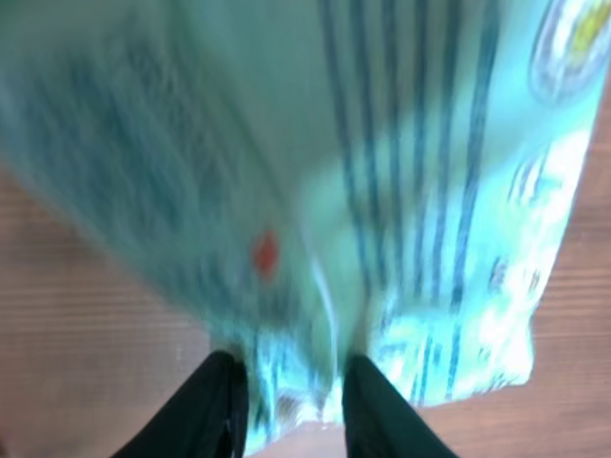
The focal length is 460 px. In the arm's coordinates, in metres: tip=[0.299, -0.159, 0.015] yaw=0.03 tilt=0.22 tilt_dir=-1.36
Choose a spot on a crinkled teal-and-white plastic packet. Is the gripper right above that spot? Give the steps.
Crinkled teal-and-white plastic packet: pixel (299, 127)
Spot straight below the gripper: (283, 301)
Offset right in the picture: about 0.002 m
Offset up in the picture: about 0.049 m
Picture right, in the arm's axes = (cos(yaw), sin(yaw)) = (cos(0.03), sin(0.03)) = (1.000, 0.030)
Picture up, in the arm's axes = (-sin(yaw), cos(yaw)) = (-0.030, 1.000)
Move = offset right * picture right + offset up * picture up = 0.002 * (1.000, 0.030) + 0.049 * (-0.030, 1.000) = (0.001, 0.049) m
Target = tip + move = (0.299, -0.159) + (0.001, 0.049) = (0.300, -0.110) m
Length of the move = sqrt(0.001^2 + 0.049^2) = 0.049 m
Lined up (within 0.02 m)? 0.049 >= 0.02, so no
